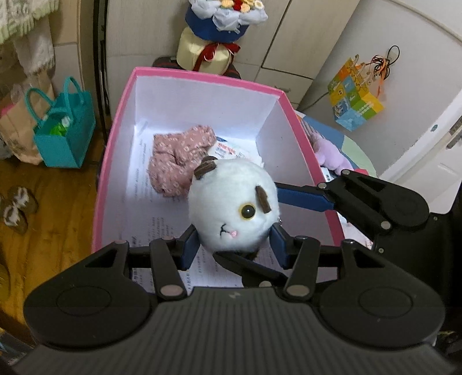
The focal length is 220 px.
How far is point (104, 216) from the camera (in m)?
0.136
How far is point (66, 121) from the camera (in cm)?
64.3
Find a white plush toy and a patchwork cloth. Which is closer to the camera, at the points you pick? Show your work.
White plush toy: pixel (233, 196), depth ≈ 12.7 cm
Patchwork cloth: pixel (177, 154), depth ≈ 24.5 cm
Compare the depths: 12.7 < 24.5
Closer to the camera: white plush toy
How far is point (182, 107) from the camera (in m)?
0.278
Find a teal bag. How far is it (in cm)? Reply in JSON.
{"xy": [61, 151], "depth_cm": 60.8}
